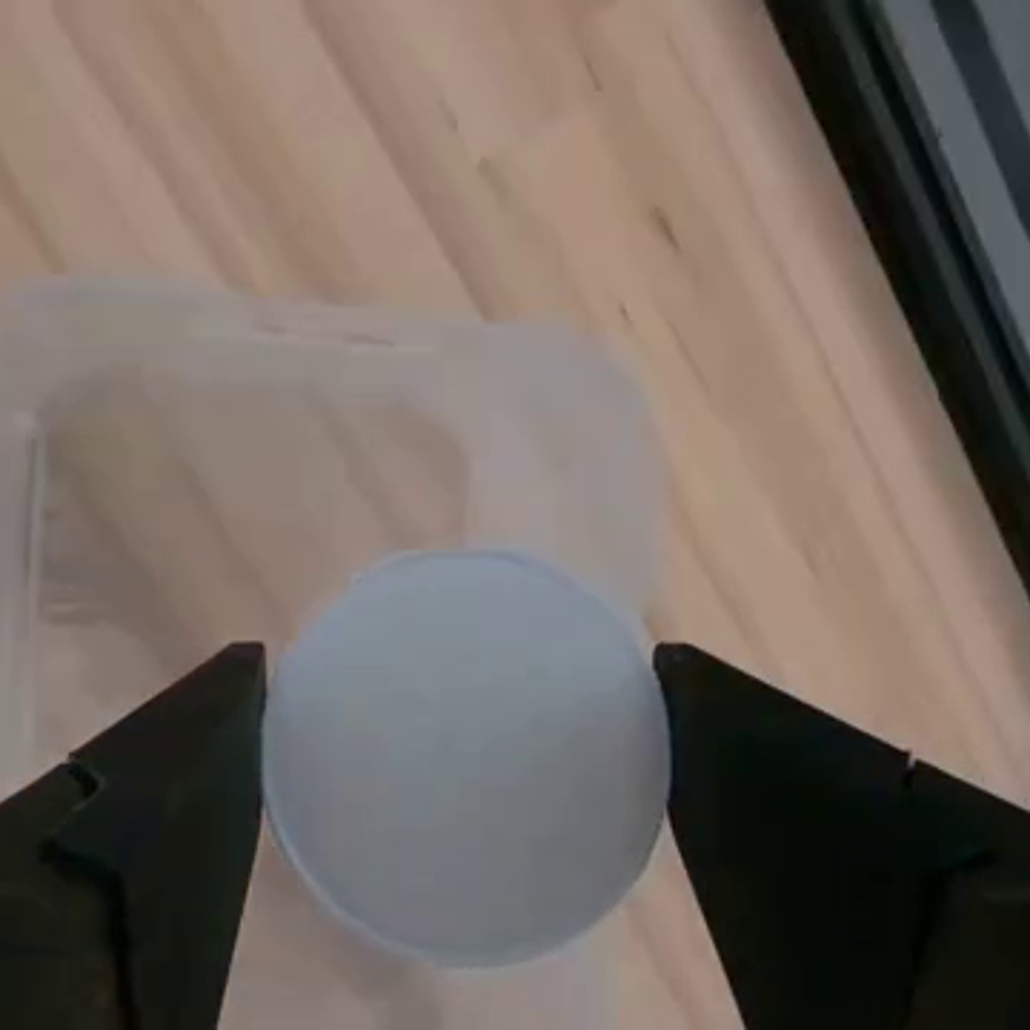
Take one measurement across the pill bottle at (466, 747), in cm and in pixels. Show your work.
True size ≈ 4.4 cm
Edges: (466, 550), (466, 965)
Size in the image = 965 - 550 = 415 px
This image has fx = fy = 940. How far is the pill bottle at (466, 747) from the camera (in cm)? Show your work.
Depth = focal length · true size / size in the image = 940 · 4.4 / 415 = 10.0 cm
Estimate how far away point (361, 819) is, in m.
0.098
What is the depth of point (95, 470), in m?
0.245
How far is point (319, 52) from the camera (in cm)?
25.3
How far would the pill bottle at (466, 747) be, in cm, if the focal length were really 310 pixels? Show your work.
Depth = focal length · true size / size in the image = 310 · 4.4 / 415 = 3.3 cm
